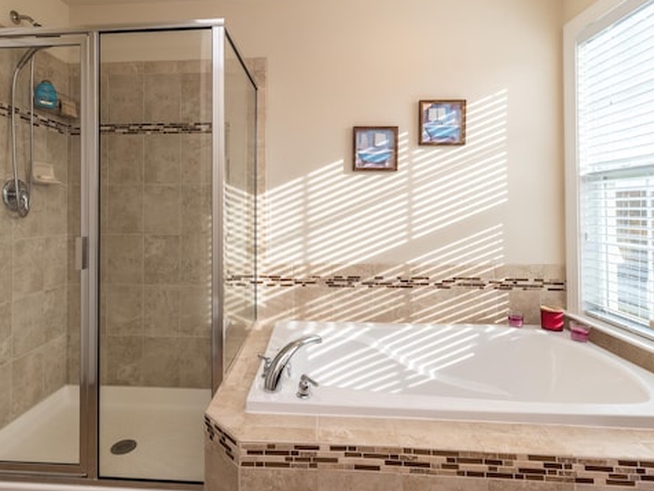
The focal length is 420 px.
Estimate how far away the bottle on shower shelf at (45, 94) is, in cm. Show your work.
Endpoints: (46, 79), (46, 109)
Real size ≈ 12.5 cm
Size in pixels = 109 - 79 = 30 px
Depth = focal length × real size / size in pixels = 420 × 12.5 / 30 = 175.0 cm
